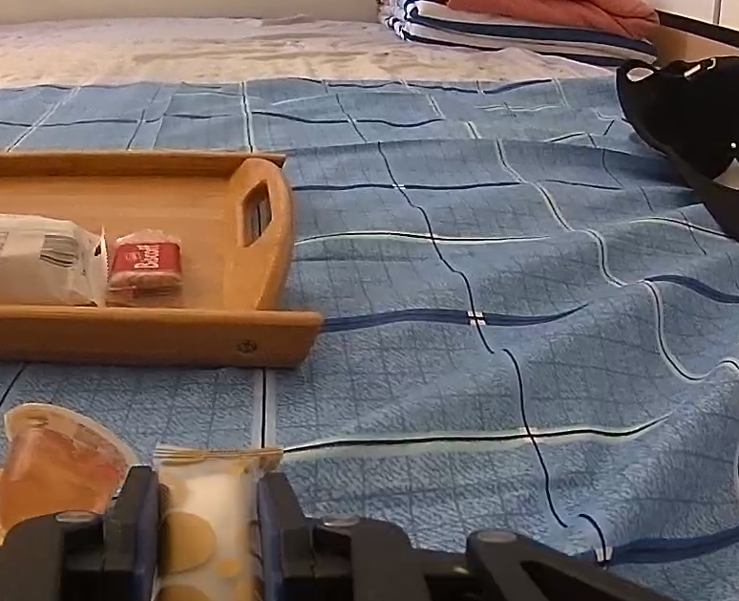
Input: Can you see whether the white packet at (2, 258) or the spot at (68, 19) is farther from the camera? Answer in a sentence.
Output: The spot at (68, 19) is further.
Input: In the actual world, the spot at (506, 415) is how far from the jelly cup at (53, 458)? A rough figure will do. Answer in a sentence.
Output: I'd say 0.17 m.
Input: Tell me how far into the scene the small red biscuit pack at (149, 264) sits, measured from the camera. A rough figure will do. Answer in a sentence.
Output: The small red biscuit pack at (149, 264) sits about 0.34 m away.
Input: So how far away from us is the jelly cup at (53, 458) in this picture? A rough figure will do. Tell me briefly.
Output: Estimated at 0.19 m.
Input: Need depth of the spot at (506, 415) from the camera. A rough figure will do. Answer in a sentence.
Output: The camera is 0.27 m from the spot at (506, 415).
